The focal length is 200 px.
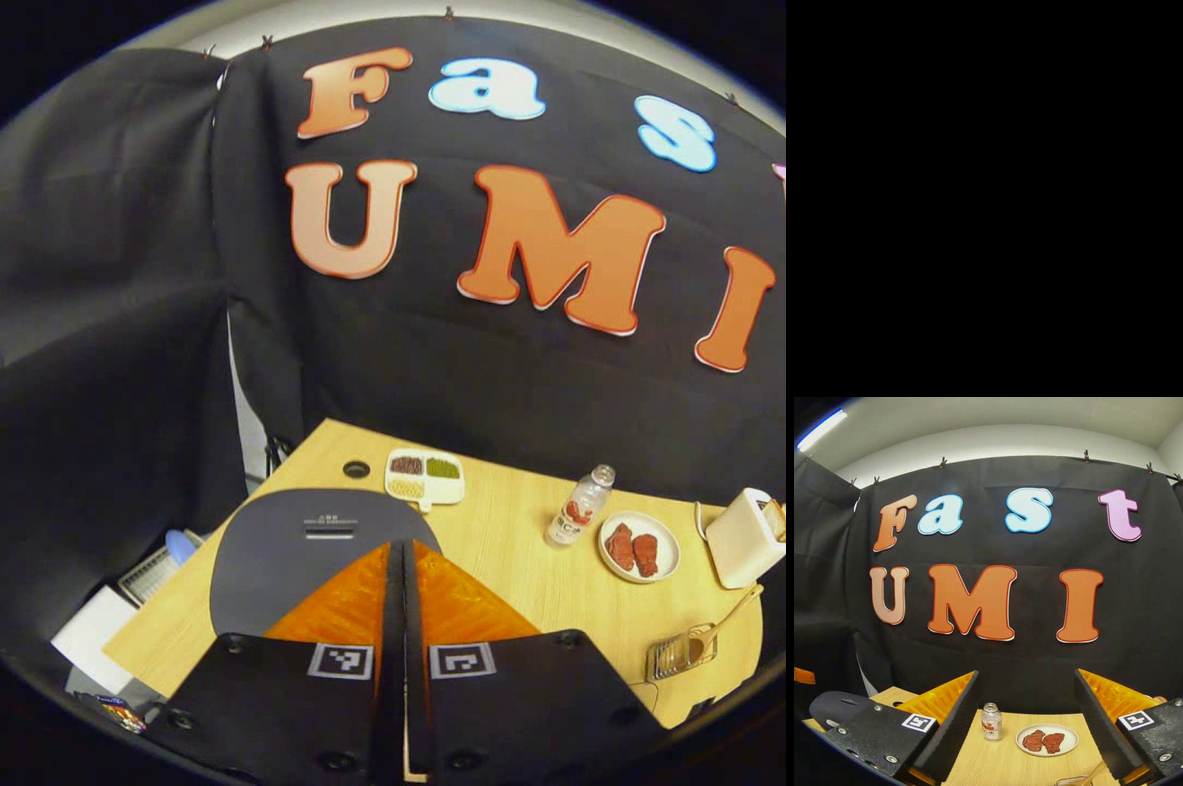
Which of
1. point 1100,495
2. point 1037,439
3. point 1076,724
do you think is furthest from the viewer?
point 1037,439

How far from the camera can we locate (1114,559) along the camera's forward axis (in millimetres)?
616

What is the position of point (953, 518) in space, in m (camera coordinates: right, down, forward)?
(-0.159, -0.338, 0.760)

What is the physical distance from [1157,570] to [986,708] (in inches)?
33.25

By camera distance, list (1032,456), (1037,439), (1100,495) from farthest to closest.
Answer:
(1037,439)
(1032,456)
(1100,495)

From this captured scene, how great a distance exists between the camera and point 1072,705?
2.043 feet

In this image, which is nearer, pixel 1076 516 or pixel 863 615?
pixel 1076 516

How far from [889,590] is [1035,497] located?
0.791 metres

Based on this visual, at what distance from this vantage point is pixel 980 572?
0.730 metres

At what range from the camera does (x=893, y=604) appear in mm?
820

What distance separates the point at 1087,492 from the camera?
651mm

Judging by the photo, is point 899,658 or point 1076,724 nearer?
point 1076,724

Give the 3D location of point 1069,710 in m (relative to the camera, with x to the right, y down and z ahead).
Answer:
(0.307, 0.576, 0.625)

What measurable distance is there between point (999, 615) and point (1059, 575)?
273mm

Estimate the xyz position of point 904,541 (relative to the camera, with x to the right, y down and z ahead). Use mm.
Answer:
(-402, -252, 820)

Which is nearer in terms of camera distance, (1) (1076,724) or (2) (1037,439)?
(1) (1076,724)

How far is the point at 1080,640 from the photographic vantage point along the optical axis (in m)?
0.640

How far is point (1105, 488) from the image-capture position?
0.644 m

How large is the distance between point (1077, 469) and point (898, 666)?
4.570ft

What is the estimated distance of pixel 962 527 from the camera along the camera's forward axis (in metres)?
0.757

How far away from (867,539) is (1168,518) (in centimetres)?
151.7

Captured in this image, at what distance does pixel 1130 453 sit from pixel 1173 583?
1.134m

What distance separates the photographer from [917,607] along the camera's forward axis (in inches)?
31.35
